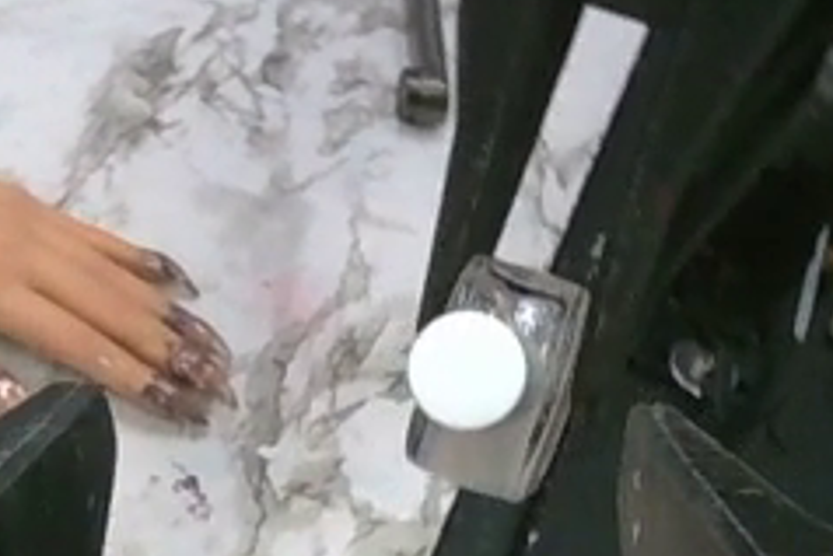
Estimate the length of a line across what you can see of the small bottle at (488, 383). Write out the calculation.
True size: about 3.5 cm
Endpoints: (463, 486), (518, 266)
Apparent size = sqrt((518 - 463)^2 + (486 - 266)^2) = 227 px
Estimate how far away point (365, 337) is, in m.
0.569
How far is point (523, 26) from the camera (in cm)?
20.5
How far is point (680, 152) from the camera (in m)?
0.204
